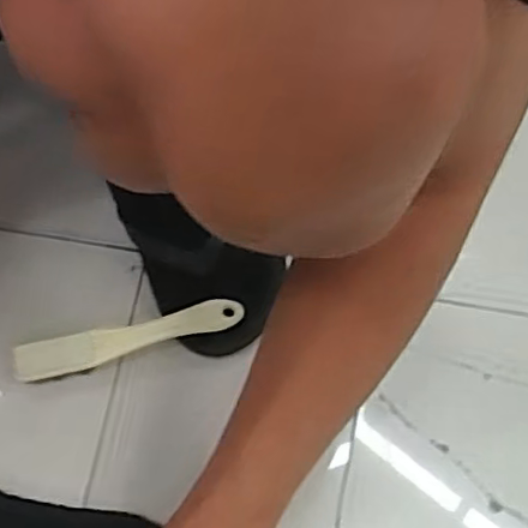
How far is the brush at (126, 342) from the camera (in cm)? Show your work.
Opposite edges: (13, 367), (244, 312)
Physical size across the line of sight: about 17.3 cm
Apparent size = sqrt((244 - 13)^2 + (367 - 312)^2) = 237 px
Focal length: about 710 px
Depth = focal length * physical size / apparent size = 710 * 17.3 / 237 = 51.8 cm
